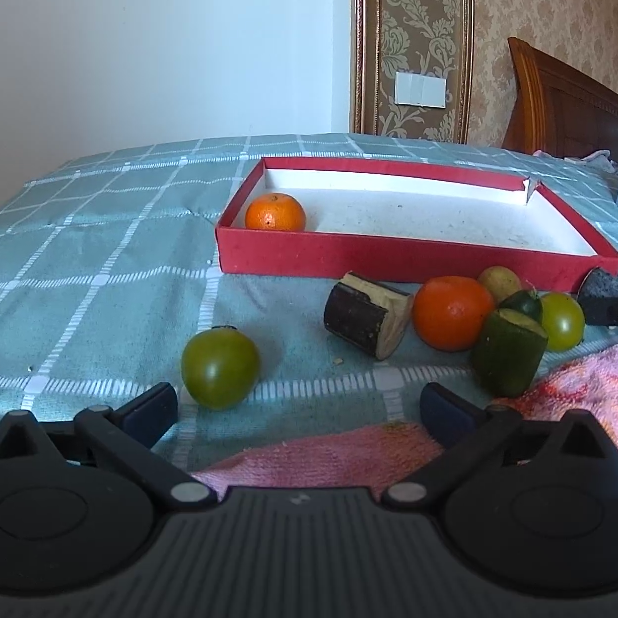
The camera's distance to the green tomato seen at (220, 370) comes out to 14.0 centimeters.
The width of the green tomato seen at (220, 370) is 3.3 centimeters.
